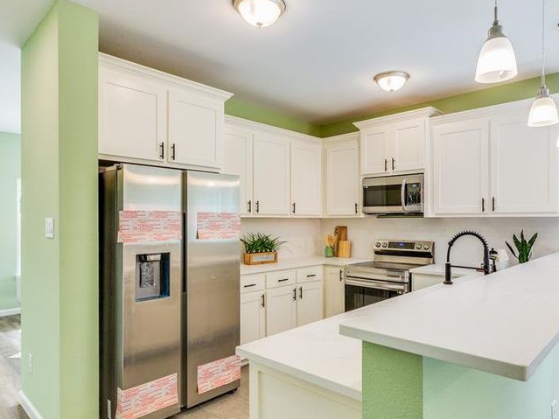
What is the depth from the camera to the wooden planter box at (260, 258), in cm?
396.3
